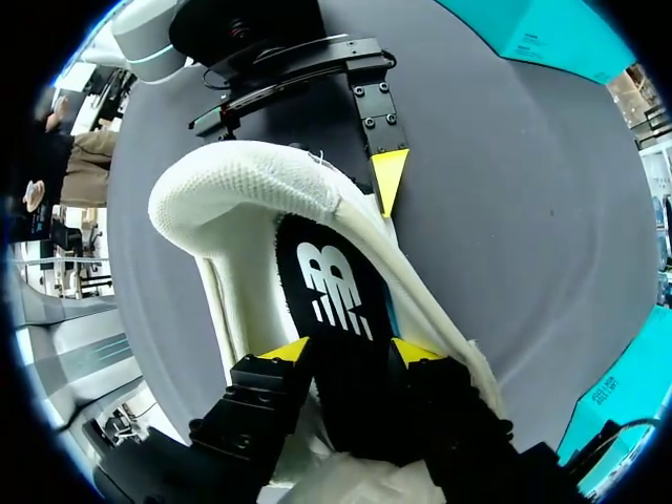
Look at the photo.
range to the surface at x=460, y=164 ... 13 cm
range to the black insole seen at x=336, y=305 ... 12 cm
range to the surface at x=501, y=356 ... 14 cm
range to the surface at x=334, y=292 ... 11 cm
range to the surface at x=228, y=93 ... 9 cm
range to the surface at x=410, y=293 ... 8 cm
